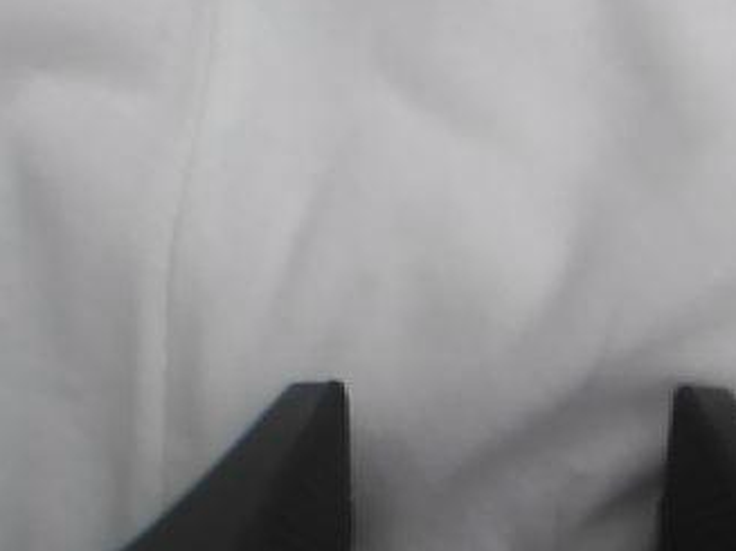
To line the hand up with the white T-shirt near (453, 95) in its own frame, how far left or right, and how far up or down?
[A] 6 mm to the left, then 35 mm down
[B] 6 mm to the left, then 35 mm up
B
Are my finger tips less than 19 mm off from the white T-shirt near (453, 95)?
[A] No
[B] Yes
A
